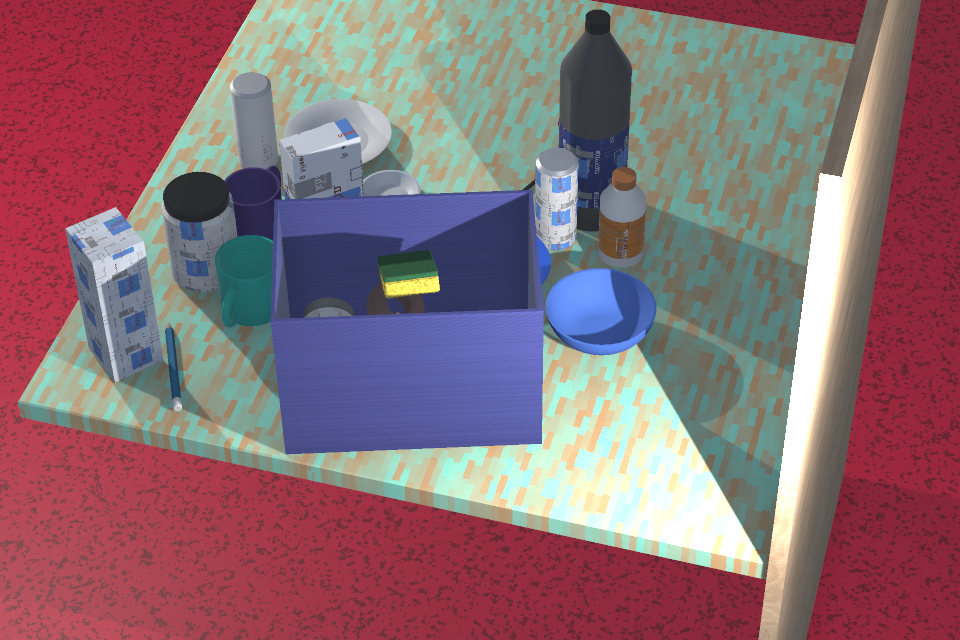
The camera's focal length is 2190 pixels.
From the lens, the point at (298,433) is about 8.3 ft away.
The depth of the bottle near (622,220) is 8.9 ft.
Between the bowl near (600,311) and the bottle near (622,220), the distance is 0.4 ft.
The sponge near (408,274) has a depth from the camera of 8.1 ft.
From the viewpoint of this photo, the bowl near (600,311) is 8.9 ft away.
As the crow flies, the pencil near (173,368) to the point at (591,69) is 2.0 ft.
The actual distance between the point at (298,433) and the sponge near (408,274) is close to 0.8 ft.
